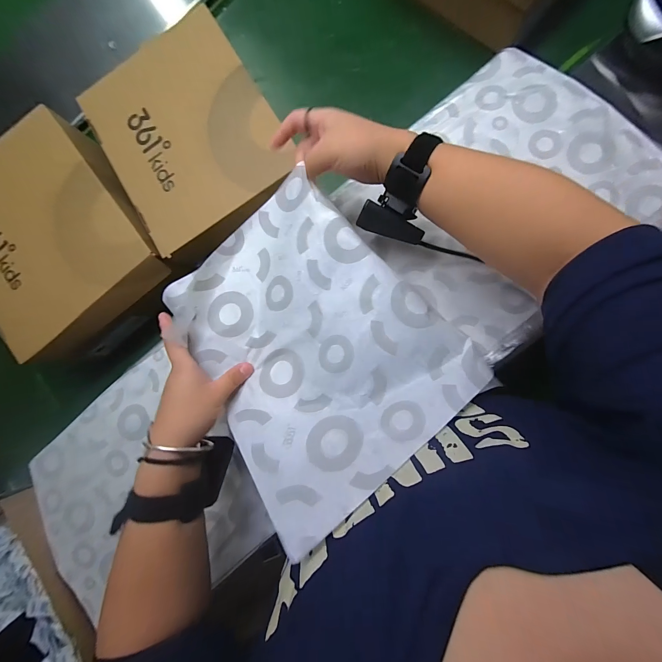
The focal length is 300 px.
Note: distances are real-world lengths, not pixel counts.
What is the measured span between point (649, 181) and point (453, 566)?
445 millimetres

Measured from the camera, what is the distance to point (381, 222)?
317 millimetres

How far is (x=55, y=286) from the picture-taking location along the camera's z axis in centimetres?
43.5

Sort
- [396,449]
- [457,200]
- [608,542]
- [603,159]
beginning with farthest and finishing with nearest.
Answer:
[603,159] > [457,200] > [396,449] > [608,542]

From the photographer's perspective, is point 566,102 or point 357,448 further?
point 566,102

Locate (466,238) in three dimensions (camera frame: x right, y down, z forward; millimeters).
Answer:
(126, -86, 279)

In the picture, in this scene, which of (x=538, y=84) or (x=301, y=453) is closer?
(x=301, y=453)

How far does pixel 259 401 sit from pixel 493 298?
28.7cm

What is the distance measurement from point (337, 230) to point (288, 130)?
118mm

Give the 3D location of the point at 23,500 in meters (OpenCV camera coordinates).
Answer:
(-0.405, 0.224, 0.396)

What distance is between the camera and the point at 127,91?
0.41 m

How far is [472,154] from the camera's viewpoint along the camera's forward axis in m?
0.26

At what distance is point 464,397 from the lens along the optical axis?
243 mm

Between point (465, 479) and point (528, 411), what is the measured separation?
3.92 inches

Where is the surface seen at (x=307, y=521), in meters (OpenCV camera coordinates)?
(-0.017, 0.133, 0.209)

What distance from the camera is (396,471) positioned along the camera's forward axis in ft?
0.73

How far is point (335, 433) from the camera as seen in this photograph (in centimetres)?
26.0

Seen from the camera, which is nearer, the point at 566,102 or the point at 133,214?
the point at 566,102

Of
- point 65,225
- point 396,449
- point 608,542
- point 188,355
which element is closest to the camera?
point 608,542

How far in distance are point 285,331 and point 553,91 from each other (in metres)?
0.42

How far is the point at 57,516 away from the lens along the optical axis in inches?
15.21

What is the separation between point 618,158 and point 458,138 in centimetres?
17.4

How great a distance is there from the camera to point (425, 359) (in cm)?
26.9
